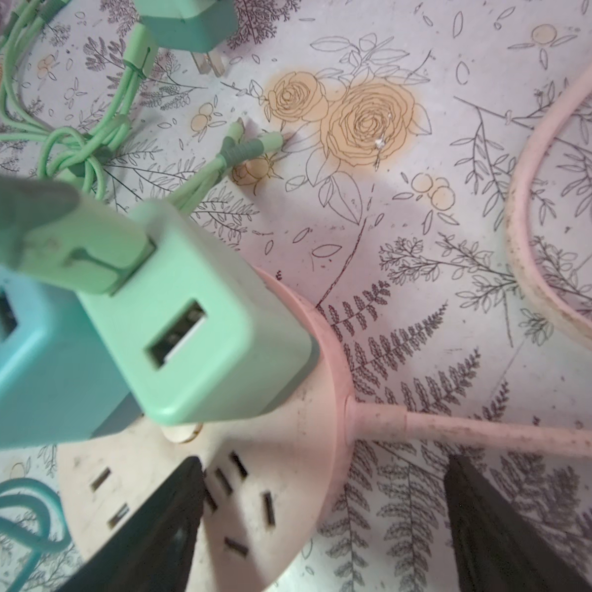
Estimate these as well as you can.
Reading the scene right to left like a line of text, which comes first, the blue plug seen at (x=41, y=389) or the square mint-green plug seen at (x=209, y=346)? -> the square mint-green plug
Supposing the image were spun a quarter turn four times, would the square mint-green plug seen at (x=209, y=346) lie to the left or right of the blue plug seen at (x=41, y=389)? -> right
